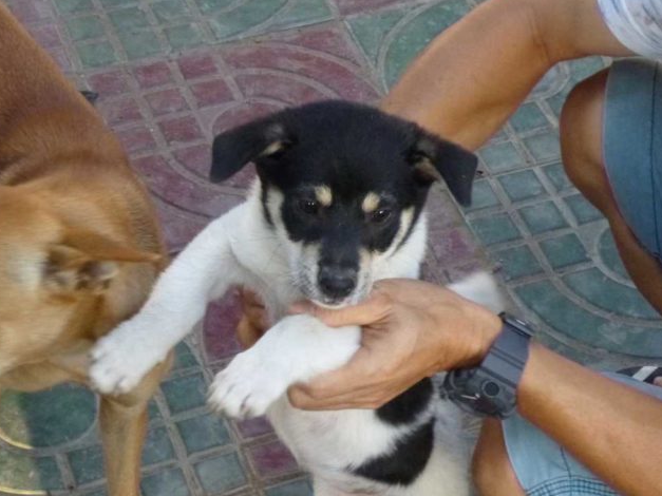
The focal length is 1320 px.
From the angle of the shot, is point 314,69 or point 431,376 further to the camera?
point 314,69

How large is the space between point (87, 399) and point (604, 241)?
1581 mm

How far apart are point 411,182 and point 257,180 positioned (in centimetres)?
35

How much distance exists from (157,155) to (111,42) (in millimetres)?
583

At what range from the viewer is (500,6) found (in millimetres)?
3191

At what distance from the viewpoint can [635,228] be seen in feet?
10.4

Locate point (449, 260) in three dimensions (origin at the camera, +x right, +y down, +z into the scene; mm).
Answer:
(342, 35, 3817)

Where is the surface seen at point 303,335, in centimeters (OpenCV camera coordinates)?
(-5, 17, 254)

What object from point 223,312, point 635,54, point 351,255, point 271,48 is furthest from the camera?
point 271,48

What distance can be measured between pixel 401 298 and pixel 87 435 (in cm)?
117

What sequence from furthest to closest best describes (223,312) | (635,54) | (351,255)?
(223,312), (635,54), (351,255)

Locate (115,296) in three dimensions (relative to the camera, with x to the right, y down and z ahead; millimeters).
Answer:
(-467, 104, 2867)

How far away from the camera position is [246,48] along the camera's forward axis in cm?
437

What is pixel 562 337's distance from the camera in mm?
3673

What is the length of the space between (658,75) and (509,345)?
0.92 meters

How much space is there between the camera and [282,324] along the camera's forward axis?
8.49 ft

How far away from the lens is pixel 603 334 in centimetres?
369

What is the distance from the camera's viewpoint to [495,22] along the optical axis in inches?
125

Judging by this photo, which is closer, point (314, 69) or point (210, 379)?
point (210, 379)

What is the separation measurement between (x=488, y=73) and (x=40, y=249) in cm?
117

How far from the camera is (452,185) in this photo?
2621 millimetres

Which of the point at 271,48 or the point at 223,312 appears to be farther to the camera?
the point at 271,48

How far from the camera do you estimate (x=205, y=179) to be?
3970 mm
